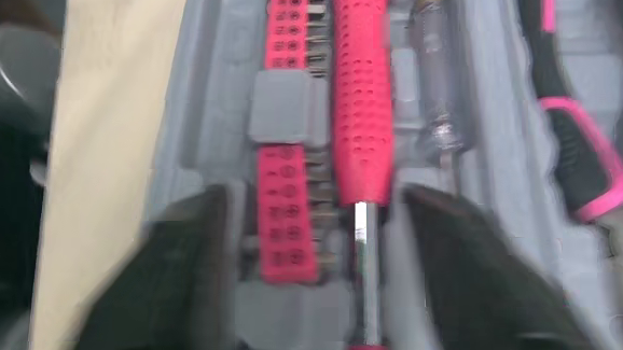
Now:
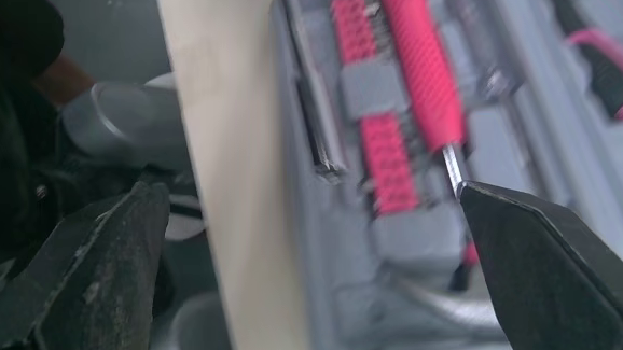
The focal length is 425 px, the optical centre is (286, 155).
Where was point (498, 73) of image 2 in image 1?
[448, 125]
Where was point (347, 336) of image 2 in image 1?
out of view
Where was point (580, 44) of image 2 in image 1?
[553, 113]
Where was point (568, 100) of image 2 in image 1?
[524, 181]
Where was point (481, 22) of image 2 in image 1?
[442, 56]
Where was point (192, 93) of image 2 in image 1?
[78, 61]
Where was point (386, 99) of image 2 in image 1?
[301, 126]
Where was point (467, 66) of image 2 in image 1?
[413, 107]
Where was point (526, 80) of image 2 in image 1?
[479, 142]
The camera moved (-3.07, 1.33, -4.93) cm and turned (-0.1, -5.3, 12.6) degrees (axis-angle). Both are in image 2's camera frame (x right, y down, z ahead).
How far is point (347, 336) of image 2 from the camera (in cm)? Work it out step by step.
Same point in image 1: out of view, so can't triangulate
Depth ≈ 17.6 cm
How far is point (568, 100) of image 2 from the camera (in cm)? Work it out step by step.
Same point in image 1: (524, 181)
Lens distortion: small
With the camera's turn undone = (524, 181) rotated by (0.1, 5.3, -12.6) degrees = (578, 122)
Shift in y = 122 - 100 = 22 px
Pixels from centre = 122 - 155 = -33 px
Depth = (focal length · move down - pixels from centre · move ahead) / shift = (425 · 1.33 - (-33) · (-4.93)) / 22 = (565.25 - 162.69) / 22 = 402.56 / 22 = 18.3 cm
